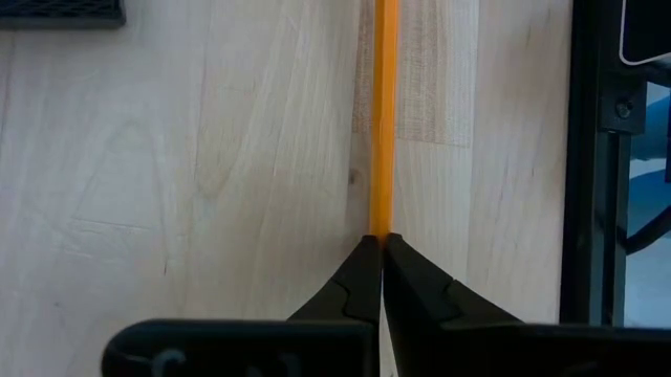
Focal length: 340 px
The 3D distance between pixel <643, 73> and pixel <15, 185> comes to 0.184 m.
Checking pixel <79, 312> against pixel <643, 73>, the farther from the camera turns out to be pixel <643, 73>.
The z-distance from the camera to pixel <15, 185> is 0.075 m.
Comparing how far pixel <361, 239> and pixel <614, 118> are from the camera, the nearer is pixel <361, 239>.
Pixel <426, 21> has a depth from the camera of 0.095 m.
